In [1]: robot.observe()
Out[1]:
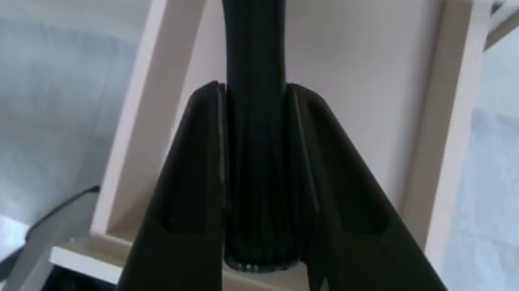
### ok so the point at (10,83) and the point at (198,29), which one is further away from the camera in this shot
Looks like the point at (10,83).

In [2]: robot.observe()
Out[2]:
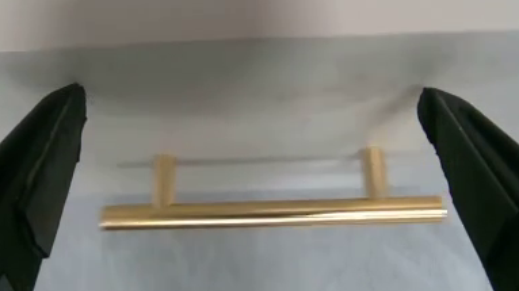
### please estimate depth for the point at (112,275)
630 mm, roughly.

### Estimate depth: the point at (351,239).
Depth: 650 mm.

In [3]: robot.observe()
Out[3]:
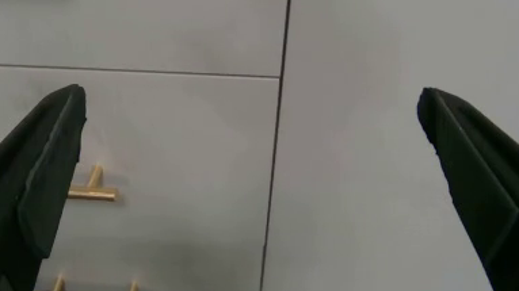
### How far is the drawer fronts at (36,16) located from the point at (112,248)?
It's about 264 mm.

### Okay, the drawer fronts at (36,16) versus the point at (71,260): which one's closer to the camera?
The drawer fronts at (36,16), I think.

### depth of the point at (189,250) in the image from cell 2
I'd estimate 640 mm.

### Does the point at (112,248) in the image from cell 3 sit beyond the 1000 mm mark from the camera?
no

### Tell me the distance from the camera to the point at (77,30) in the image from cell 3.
About 247 mm from the camera.

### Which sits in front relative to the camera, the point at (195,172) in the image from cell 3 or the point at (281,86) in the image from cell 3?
That would be the point at (281,86) in the image from cell 3.

